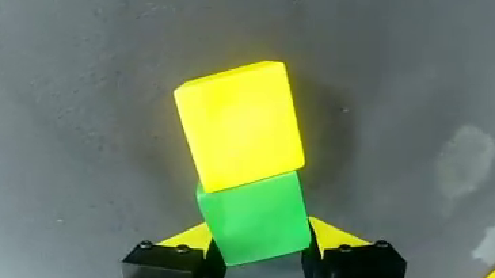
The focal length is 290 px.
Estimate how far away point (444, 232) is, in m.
0.128
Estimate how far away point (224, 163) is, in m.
0.074
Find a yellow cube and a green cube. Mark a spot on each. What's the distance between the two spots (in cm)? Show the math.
Yellow cube: pixel (236, 113), depth ≈ 7.1 cm
Green cube: pixel (258, 221), depth ≈ 7.6 cm
Difference across the image ≈ 3.0 cm
Depth difference = 7.6 - 7.1 = 0.5 cm
Distance = √(difference across the image² + depth difference²) = √(3.0² + 0.5²) = 3.0 cm
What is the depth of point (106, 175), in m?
0.099
